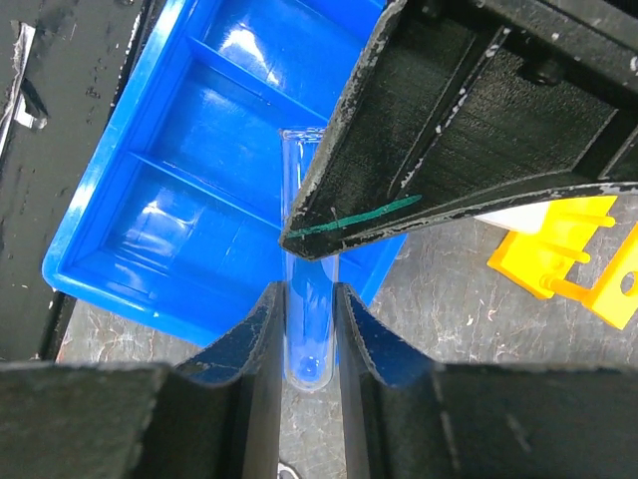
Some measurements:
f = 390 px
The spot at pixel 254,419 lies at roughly 7.3 cm from the camera.
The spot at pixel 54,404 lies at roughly 3.2 cm from the camera.
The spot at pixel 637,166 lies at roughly 9.2 cm from the camera.
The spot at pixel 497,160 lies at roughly 10.3 cm from the camera.
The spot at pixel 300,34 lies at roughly 30.9 cm from the camera.
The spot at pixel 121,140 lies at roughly 22.5 cm from the camera.
